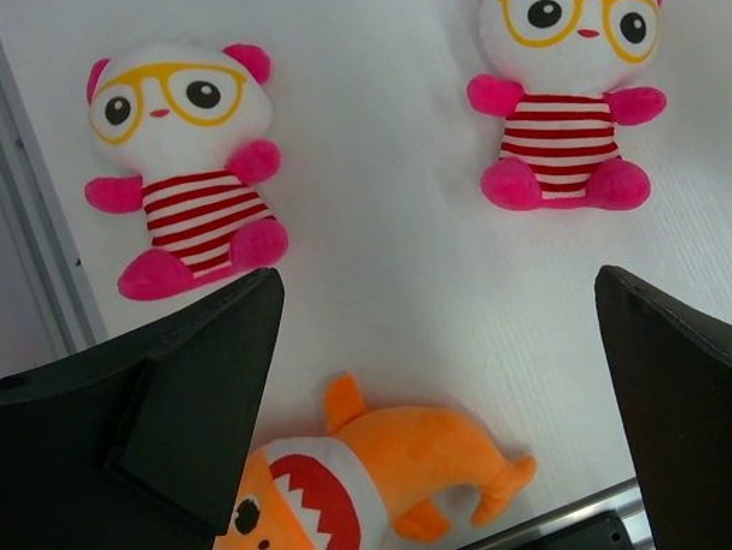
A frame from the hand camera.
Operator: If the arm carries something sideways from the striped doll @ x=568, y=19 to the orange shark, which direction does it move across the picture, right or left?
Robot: Left.
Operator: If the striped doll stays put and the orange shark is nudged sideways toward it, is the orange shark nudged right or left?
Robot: Right.
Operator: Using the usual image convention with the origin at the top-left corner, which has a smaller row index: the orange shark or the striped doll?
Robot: The striped doll.
